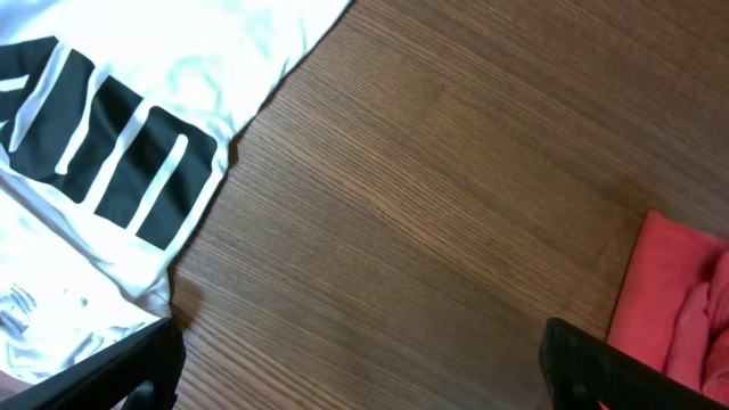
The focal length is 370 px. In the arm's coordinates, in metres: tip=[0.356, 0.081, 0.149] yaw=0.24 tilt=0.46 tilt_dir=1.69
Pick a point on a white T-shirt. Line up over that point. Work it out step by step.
White T-shirt: at (140, 78)
Where the gripper would land: (348, 255)
Gap right in the picture ≈ -0.130 m
Gap up in the picture ≈ 0.111 m
Picture right, in the arm's axes = (cos(yaw), sin(yaw)) = (cos(0.24), sin(0.24)) = (0.971, 0.238)
Picture up, in the arm's axes = (-sin(yaw), cos(yaw)) = (-0.238, 0.971)
Move = gap right · picture right + gap up · picture up = -0.130 · (0.971, 0.238) + 0.111 · (-0.238, 0.971) = (-0.153, 0.077) m
Target = tip + move = (0.356, 0.081) + (-0.153, 0.077) = (0.203, 0.158) m
Length of the move = √((-0.153)² + 0.077²) = 0.171 m
Lined up before the move (within 0.02 m)? 0.171 ≥ 0.02, so no
